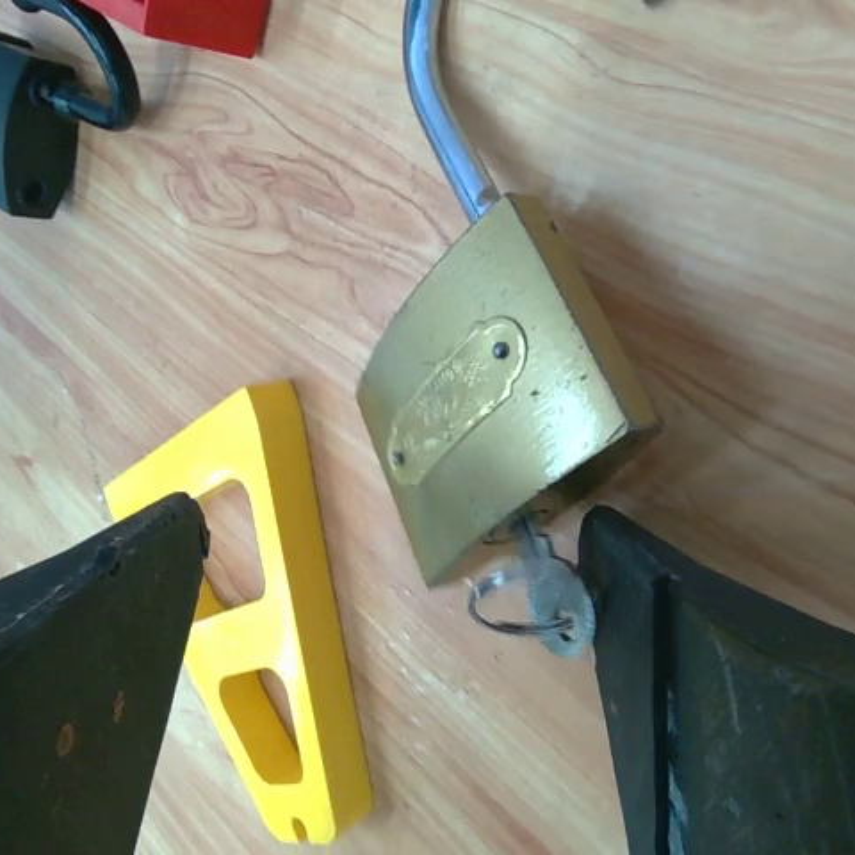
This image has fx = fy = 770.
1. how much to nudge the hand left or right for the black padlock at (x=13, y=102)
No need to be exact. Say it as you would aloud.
left five inches
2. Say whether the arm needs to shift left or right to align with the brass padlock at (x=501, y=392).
right
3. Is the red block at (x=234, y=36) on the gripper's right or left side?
left
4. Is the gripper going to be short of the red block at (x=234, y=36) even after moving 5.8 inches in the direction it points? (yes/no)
no
